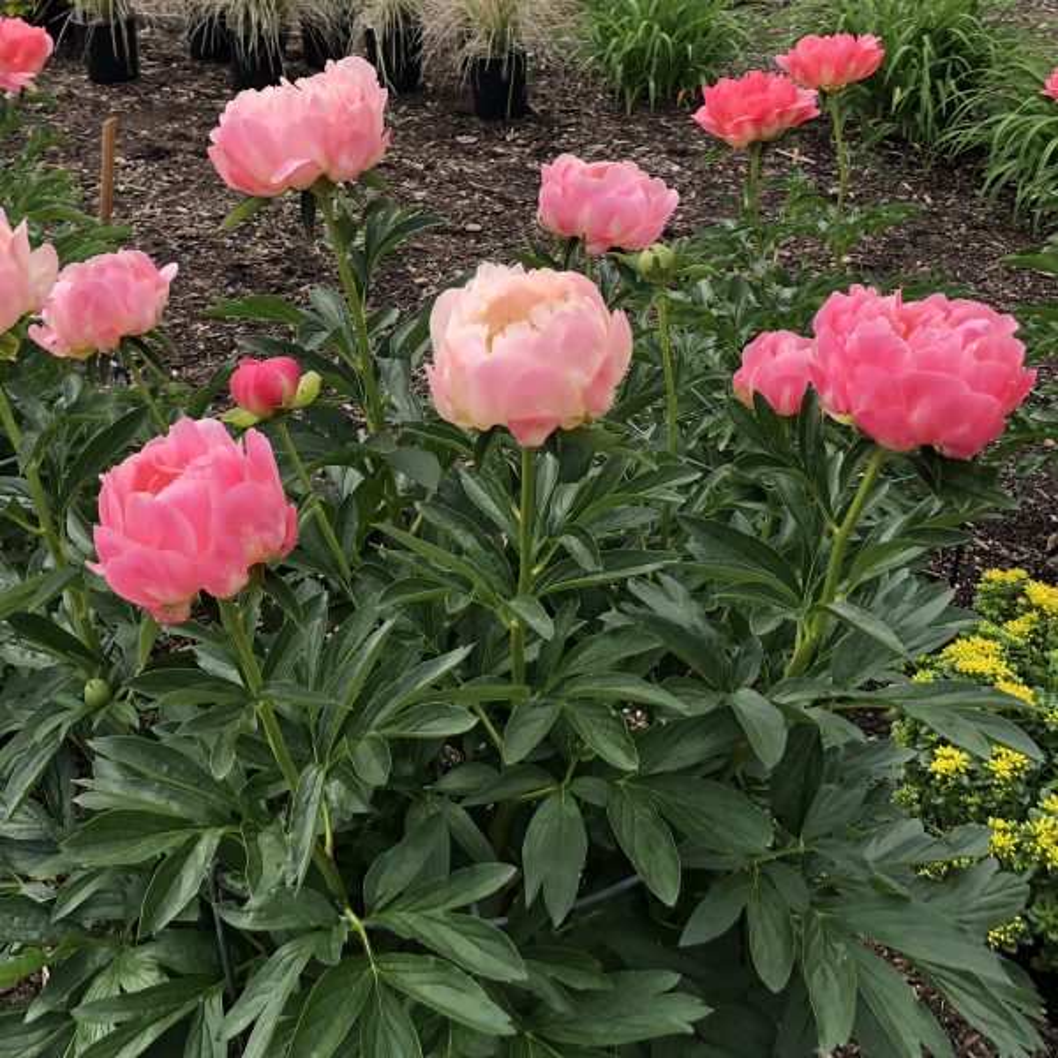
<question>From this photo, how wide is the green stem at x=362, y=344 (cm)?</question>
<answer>Best guess: 1.0 cm.</answer>
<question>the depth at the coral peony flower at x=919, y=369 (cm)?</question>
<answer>Looks like 128.8 cm.</answer>
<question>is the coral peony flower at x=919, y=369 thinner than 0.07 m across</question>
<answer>no</answer>
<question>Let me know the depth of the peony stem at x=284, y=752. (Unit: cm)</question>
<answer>132.2 cm, roughly.</answer>
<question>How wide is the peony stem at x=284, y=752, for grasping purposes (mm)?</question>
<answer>It's about 11 mm across.</answer>
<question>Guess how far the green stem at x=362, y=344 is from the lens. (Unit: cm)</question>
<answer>Roughly 162.6 cm from the viewpoint.</answer>
